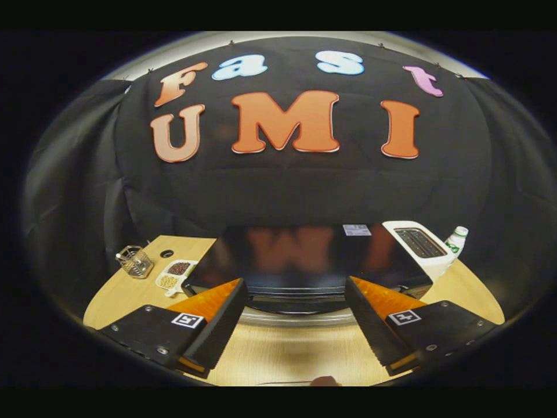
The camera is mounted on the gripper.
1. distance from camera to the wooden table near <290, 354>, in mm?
about 245 millimetres
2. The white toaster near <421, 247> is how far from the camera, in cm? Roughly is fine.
about 34 centimetres
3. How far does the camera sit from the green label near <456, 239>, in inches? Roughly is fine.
about 12 inches
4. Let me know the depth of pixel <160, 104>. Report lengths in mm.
about 614 millimetres
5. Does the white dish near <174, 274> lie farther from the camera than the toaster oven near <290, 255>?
yes
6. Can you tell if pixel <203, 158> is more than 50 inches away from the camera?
no
